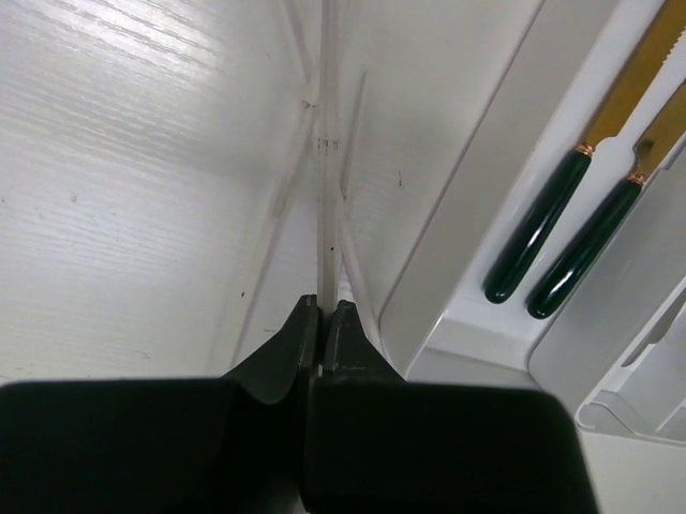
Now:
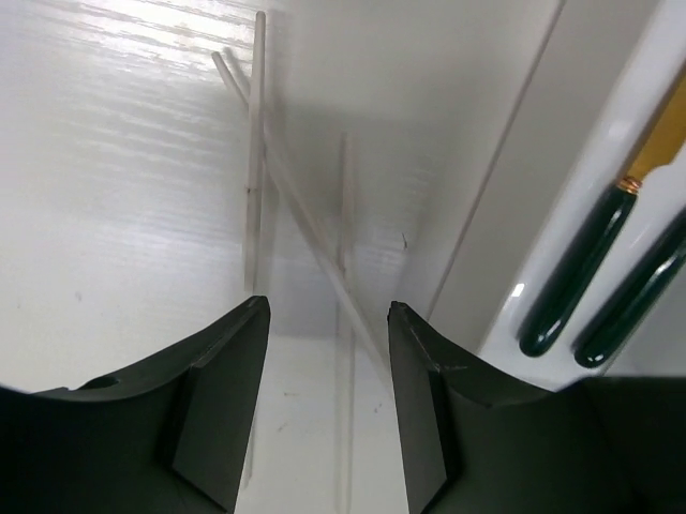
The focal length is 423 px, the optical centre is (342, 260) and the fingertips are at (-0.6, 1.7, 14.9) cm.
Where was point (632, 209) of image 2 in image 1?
[587, 168]
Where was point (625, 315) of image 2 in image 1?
[572, 270]
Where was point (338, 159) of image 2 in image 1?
[357, 88]
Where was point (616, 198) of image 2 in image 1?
[575, 159]
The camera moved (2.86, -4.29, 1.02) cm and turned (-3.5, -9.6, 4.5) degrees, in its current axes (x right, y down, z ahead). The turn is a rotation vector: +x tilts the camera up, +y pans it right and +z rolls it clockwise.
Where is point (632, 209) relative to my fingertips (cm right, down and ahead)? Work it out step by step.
In image 1: (587, 168)
Lens distortion: small
With the camera's turn undone = (587, 168) rotated by (3.5, 9.6, -4.5) degrees = (688, 102)
Parallax in y = 102 − 209 = -107 px
Pixels from centre = 102 − 260 = -158 px
Depth = (focal length × move down − pixels from centre × move ahead) ÷ parallax = (423 × (-4.29) − (-158) × 1.02) ÷ (-107) = (-1814.67 − (-161.16)) ÷ (-107) = -1653.51 ÷ (-107) = 15.5 cm
Right of the camera = (x − centre x) × depth ÷ focal length = (632 − 342) × 15.5 ÷ 423 = 10.6 cm
Down from the camera = (y − centre y) × depth ÷ focal length = (209 − 260) × 15.5 ÷ 423 = -1.9 cm
Offset = (right, down, depth) − fingertips = (10.6, -1.9, 15.5) − (-0.6, 1.7, 14.9) = (11.2, -3.6, 0.6) cm
Would the fingertips close on that exact spot? no
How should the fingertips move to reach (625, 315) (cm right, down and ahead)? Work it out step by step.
In image 1: (572, 270)
Lens distortion: small
With the camera's turn undone = (572, 270) rotated by (3.5, 9.6, -4.5) degrees = (674, 221)
Parallax in y = 221 − 315 = -94 px
Pixels from centre = 221 − 260 = -39 px
Depth = (focal length × move down − pixels from centre × move ahead) ÷ parallax = (423 × (-4.29) − (-39) × 1.02) ÷ (-94) = (-1814.67 − (-39.78)) ÷ (-94) = -1774.89 ÷ (-94) = 18.9 cm
Right of the camera = (x − centre x) × depth ÷ focal length = (625 − 342) × 18.9 ÷ 423 = 12.6 cm
Down from the camera = (y − centre y) × depth ÷ focal length = (315 − 260) × 18.9 ÷ 423 = 2.5 cm
Offset = (right, down, depth) − fingertips = (12.6, 2.5, 18.9) − (-0.6, 1.7, 14.9) = (13.2, 0.8, 4.0) cm
Would the fingertips close on that exact spot? no
